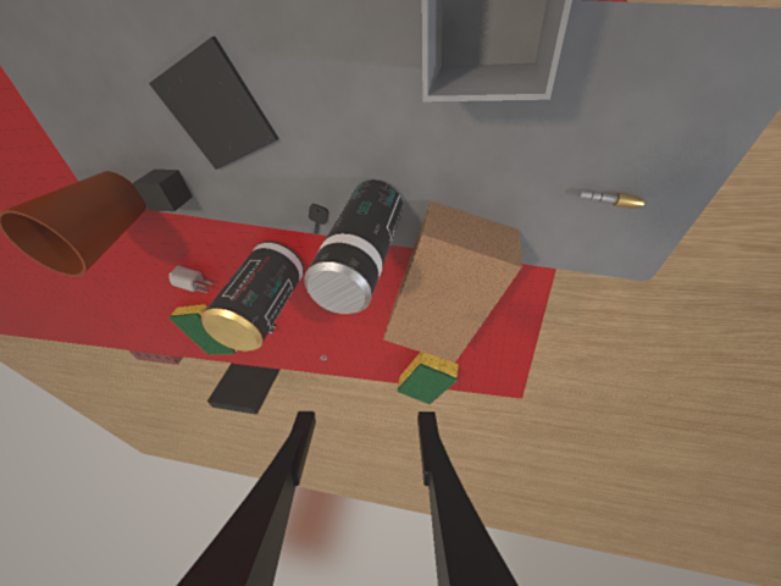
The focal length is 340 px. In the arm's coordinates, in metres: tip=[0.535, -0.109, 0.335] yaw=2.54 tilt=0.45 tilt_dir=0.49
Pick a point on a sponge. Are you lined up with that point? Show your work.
Sponge: pixel (427, 377)
Spot straight below the gripper: (432, 177)
Offset right in the picture: about 0.023 m
Offset up in the picture: about -0.293 m
Picture right, in the arm's axes = (cos(yaw), sin(yaw)) = (cos(2.54), sin(2.54)) = (-0.824, 0.566)
Picture up, in the arm's axes = (-sin(yaw), cos(yaw)) = (-0.566, -0.824)
Move = offset right * picture right + offset up * picture up = 0.023 * (-0.824, 0.566) + (-0.293) * (-0.566, -0.824) = (0.147, 0.254) m
Goal = tip + move = (0.535, -0.109) + (0.147, 0.254) = (0.682, 0.145) m
Distance to move = sqrt(0.147^2 + 0.254^2) = 0.293 m
Lined up (within 0.02 m)? 0.293 >= 0.02, so no
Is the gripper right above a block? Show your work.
Block: pixel (164, 189)
Spot straight below the gripper: (432, 177)
Offset right in the picture: about -0.277 m
Offset up in the picture: about -0.030 m
Picture right, in the arm's axes = (cos(yaw), sin(yaw)) = (cos(2.54), sin(2.54)) = (-0.824, 0.566)
Picture up, in the arm's axes = (-sin(yaw), cos(yaw)) = (-0.566, -0.824)
Move = offset right * picture right + offset up * picture up = -0.277 * (-0.824, 0.566) + (-0.030) * (-0.566, -0.824) = (0.245, -0.132) m
Goal = tip + move = (0.535, -0.109) + (0.245, -0.132) = (0.780, -0.241) m
Distance to move = sqrt(0.245^2 + (-0.132)^2) = 0.278 m
Lined up (within 0.02 m)? 0.278 >= 0.02, so no
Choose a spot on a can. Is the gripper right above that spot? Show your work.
Can: pixel (355, 249)
Spot straight below the gripper: (432, 177)
Offset right in the picture: about -0.043 m
Offset up in the picture: about -0.008 m
Picture right, in the arm's axes = (cos(yaw), sin(yaw)) = (cos(2.54), sin(2.54)) = (-0.824, 0.566)
Picture up, in the arm's axes = (-sin(yaw), cos(yaw)) = (-0.566, -0.824)
Move = offset right * picture right + offset up * picture up = -0.043 * (-0.824, 0.566) + (-0.008) * (-0.566, -0.824) = (0.040, -0.018) m
Goal = tip + move = (0.535, -0.109) + (0.040, -0.018) = (0.575, -0.127) m
Distance to move = sqrt(0.040^2 + (-0.018)^2) = 0.044 m
Lined up (within 0.02 m)? 0.044 >= 0.02, so no
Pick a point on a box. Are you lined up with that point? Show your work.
Box: pixel (452, 281)
Spot straight below the gripper: (432, 177)
Offset right in the picture: about 0.032 m
Offset up in the picture: about -0.071 m
Picture right, in the arm's axes = (cos(yaw), sin(yaw)) = (cos(2.54), sin(2.54)) = (-0.824, 0.566)
Picture up, in the arm's axes = (-sin(yaw), cos(yaw)) = (-0.566, -0.824)
Move = offset right * picture right + offset up * picture up = 0.032 * (-0.824, 0.566) + (-0.071) * (-0.566, -0.824) = (0.014, 0.077) m
Goal = tip + move = (0.535, -0.109) + (0.014, 0.077) = (0.549, -0.032) m
Distance to move = sqrt(0.014^2 + 0.077^2) = 0.078 m
Lined up (within 0.02 m)? 0.078 >= 0.02, so no
